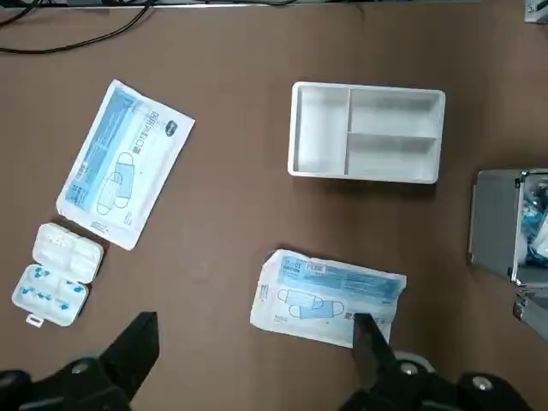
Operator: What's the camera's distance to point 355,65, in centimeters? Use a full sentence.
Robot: The estimated depth of point 355,65 from the camera is 53.6 centimeters.
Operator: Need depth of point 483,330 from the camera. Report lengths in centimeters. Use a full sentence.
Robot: In camera coordinates, point 483,330 has a depth of 57.6 centimeters.
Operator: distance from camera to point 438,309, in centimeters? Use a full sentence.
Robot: Point 438,309 is at a depth of 57.3 centimeters.
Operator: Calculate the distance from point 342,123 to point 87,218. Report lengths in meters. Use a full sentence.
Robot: In the real scene, point 342,123 and point 87,218 are separated by 0.452 meters, point to point.
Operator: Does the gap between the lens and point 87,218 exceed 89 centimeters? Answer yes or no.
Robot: No.
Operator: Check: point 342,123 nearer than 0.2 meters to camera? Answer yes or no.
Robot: No.
